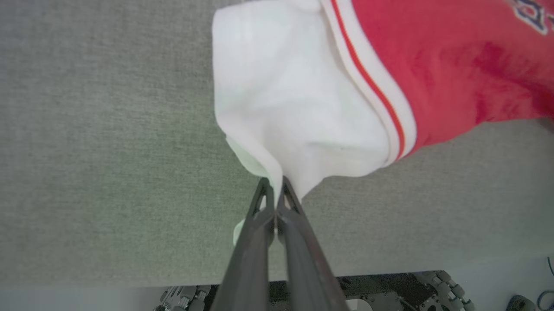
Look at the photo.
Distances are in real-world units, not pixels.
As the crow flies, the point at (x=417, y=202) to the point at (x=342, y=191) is 5.9 cm.
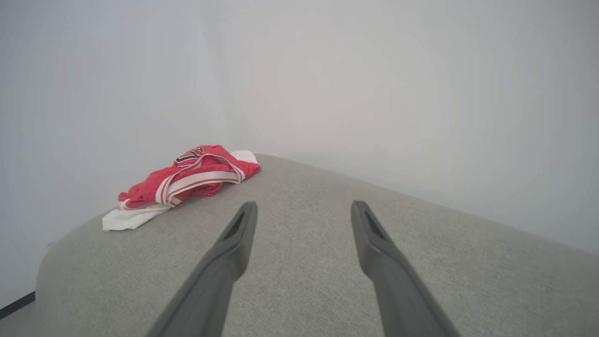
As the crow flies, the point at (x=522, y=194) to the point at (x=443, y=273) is 30.1 cm.
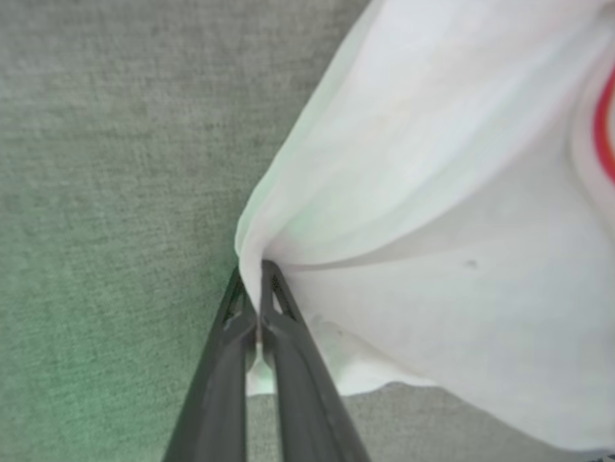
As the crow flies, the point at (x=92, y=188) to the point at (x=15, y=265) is 2.6 cm.
